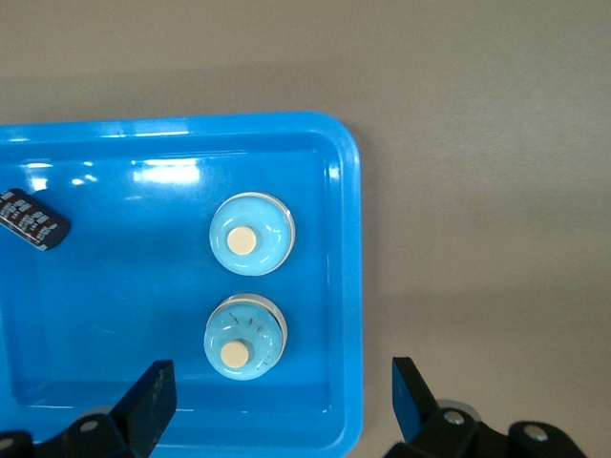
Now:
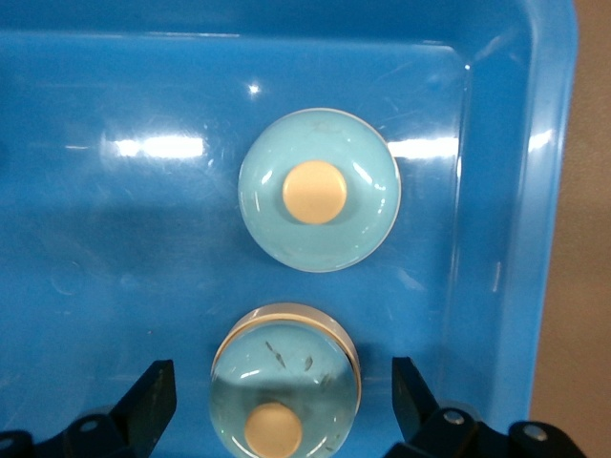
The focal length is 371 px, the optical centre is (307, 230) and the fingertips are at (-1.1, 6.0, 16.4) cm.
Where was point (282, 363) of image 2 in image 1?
[237, 322]
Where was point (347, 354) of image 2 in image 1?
[273, 315]
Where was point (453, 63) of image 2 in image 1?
[317, 159]
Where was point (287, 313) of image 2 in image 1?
[241, 298]
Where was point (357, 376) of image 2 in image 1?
[280, 327]
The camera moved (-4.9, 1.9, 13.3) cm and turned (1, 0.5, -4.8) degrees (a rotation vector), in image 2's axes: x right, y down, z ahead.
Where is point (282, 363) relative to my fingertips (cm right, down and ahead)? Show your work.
Same point in image 1: (237, 322)
Lens distortion: small
With the camera's turn undone = (237, 322) rotated by (-1, -0.5, 4.8) degrees = (226, 323)
Parallax in x = 226 − 282 = -56 px
Pixels from centre = 226 − 307 = -81 px
Depth = (focal length × move right − pixels from centre × move ahead) ÷ parallax = (371 × (-4.9) − (-81) × 13.3) ÷ (-56) = (-1817.9 − (-1077.3)) ÷ (-56) = -740.6 ÷ (-56) = 13.2 cm
Right of the camera = (x − centre x) × depth ÷ focal length = (282 − 307) × 13.2 ÷ 371 = -0.9 cm
Down from the camera = (y − centre y) × depth ÷ focal length = (363 − 230) × 13.2 ÷ 371 = 4.7 cm
Offset = (right, down, depth) − fingertips = (-0.9, 4.7, 13.2) − (-1.1, 6.0, 16.4) = (0.2, -1.3, -3.2) cm
Would the fingertips close on that exact spot? maybe
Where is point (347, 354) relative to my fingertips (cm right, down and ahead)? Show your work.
Same point in image 1: (273, 315)
Lens distortion: small
With the camera's turn undone = (273, 315) rotated by (-1, -0.5, 4.8) degrees = (262, 319)
Parallax in x = 262 − 347 = -85 px
Pixels from centre = 262 − 307 = -45 px
Depth = (focal length × move right − pixels from centre × move ahead) ÷ parallax = (371 × (-4.9) − (-45) × 13.3) ÷ (-85) = (-1817.9 − (-598.5)) ÷ (-85) = -1219.4 ÷ (-85) = 14.3 cm
Right of the camera = (x − centre x) × depth ÷ focal length = (347 − 307) × 14.3 ÷ 371 = 1.5 cm
Down from the camera = (y − centre y) × depth ÷ focal length = (354 − 230) × 14.3 ÷ 371 = 4.8 cm
Offset = (right, down, depth) − fingertips = (1.5, 4.8, 14.3) − (-1.1, 6.0, 16.4) = (2.6, -1.2, -2.1) cm
Would the fingertips close on that exact spot? maybe
